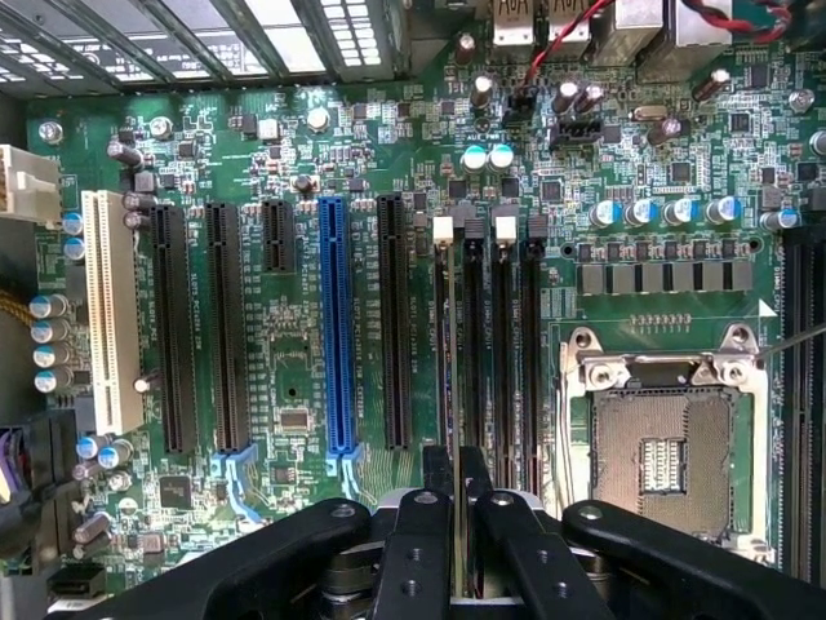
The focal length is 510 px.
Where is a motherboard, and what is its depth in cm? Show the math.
Position in the image: (307, 284)
Opposite edges: (39, 319), (781, 288)
Apparent span = sqrt((781 - 39)**2 + (319 - 288)**2) = 743 px
Real span ~ 27.0 cm
Depth = focal length * real span / apparent span = 510 * 27.0 / 743 = 18.5 cm
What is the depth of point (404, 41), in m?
0.165
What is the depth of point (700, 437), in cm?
18.2
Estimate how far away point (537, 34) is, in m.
0.174
